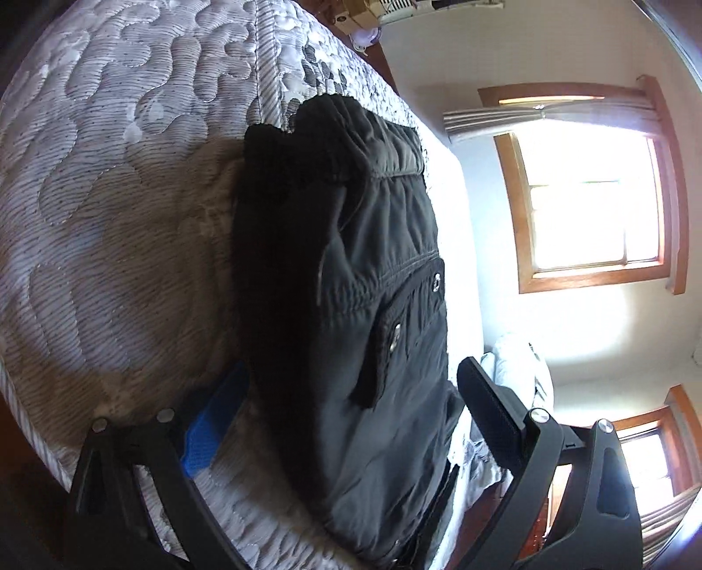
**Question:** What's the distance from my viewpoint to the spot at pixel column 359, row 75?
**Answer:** 9.6 inches

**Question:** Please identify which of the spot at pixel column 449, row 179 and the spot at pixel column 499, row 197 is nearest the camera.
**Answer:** the spot at pixel column 449, row 179

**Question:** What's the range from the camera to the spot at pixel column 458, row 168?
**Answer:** 47.0 inches

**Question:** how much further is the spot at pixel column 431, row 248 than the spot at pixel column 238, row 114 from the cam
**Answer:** 2.1 inches

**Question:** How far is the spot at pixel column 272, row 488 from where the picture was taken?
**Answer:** 4.3 inches

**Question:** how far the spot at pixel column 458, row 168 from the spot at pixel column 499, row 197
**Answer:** 31.0 inches

